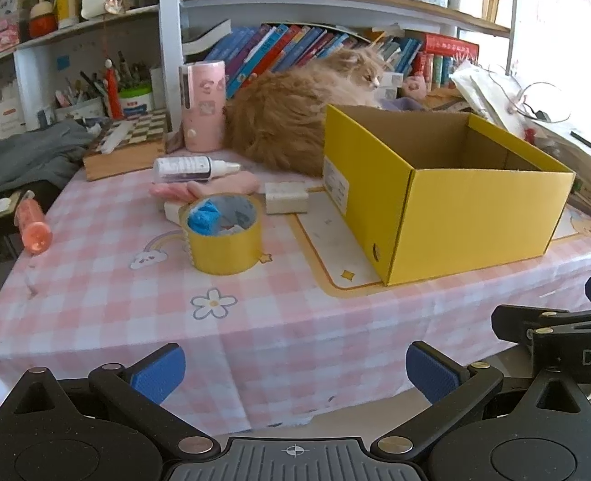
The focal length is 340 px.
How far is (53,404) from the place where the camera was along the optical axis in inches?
2.41

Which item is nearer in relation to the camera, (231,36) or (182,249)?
(182,249)

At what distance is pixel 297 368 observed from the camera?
1.024ft

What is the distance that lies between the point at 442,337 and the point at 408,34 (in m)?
0.92

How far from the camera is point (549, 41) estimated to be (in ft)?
3.46

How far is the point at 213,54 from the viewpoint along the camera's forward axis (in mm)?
732

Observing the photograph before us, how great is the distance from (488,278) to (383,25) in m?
0.90

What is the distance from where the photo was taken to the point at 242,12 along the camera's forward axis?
31.72 inches

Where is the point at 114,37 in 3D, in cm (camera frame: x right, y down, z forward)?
(-53.6, -61.4, 78.0)

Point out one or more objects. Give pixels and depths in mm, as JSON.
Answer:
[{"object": "yellow tape roll", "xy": [223, 240], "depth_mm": 306}, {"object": "small white block", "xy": [287, 198], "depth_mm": 406}, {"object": "pink checked tablecloth", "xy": [113, 313], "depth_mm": 278}, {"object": "yellow box", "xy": [441, 204], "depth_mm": 268}, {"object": "white bottle", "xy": [193, 168], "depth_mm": 416}]

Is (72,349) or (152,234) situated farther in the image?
(152,234)

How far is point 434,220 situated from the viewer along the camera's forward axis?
0.28 metres

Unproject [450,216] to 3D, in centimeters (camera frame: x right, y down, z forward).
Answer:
(13.6, -2.3, 27.7)

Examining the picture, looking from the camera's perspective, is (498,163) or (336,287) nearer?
(336,287)

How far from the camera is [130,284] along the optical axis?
31.1 centimetres

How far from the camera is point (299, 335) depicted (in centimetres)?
28.6

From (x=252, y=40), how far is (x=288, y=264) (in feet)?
2.16

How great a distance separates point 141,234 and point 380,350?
30.2 cm
